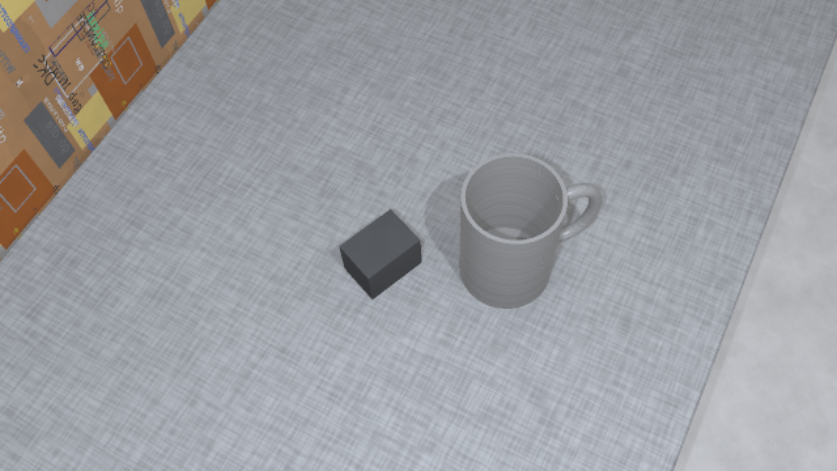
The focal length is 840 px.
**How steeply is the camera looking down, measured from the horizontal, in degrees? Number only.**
61

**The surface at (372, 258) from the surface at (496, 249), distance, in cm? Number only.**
11

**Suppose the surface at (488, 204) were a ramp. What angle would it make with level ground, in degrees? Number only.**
90

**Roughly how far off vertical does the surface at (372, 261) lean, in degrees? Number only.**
90

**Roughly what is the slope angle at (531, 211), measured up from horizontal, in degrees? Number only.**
90

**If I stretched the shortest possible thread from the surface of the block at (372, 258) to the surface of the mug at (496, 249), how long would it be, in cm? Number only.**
3

